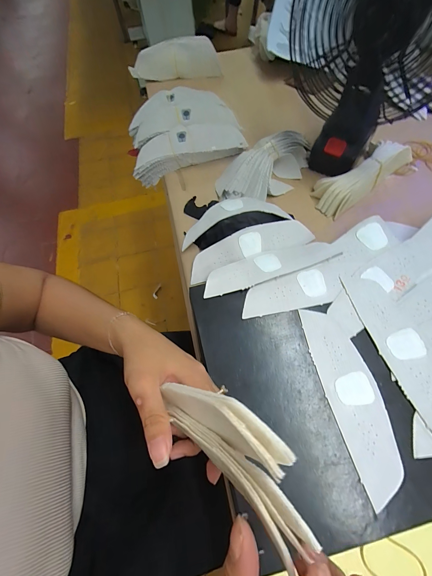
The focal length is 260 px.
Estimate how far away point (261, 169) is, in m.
0.423
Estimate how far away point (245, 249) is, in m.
0.382
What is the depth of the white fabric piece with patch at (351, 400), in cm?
28.8
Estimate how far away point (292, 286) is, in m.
0.339
